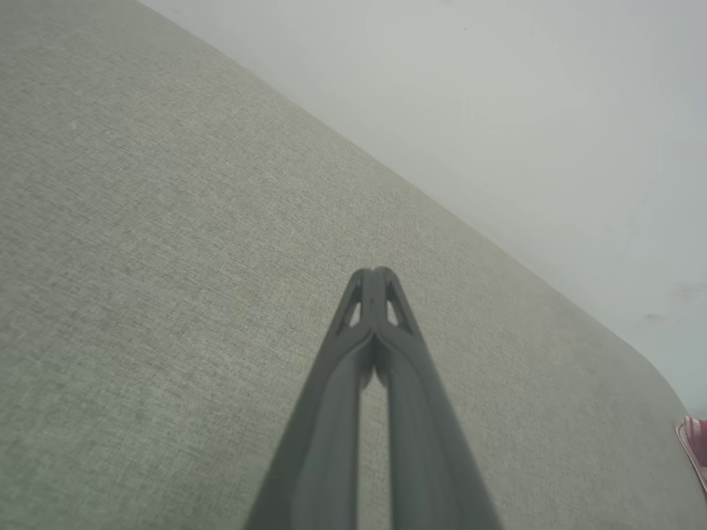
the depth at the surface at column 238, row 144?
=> The camera is 30.3 cm from the surface at column 238, row 144.
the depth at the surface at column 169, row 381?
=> The camera is 17.6 cm from the surface at column 169, row 381.
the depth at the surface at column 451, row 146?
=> The camera is 63.1 cm from the surface at column 451, row 146.
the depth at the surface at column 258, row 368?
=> The camera is 20.0 cm from the surface at column 258, row 368.
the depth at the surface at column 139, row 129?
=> The camera is 25.6 cm from the surface at column 139, row 129.
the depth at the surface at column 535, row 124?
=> The camera is 57.6 cm from the surface at column 535, row 124.
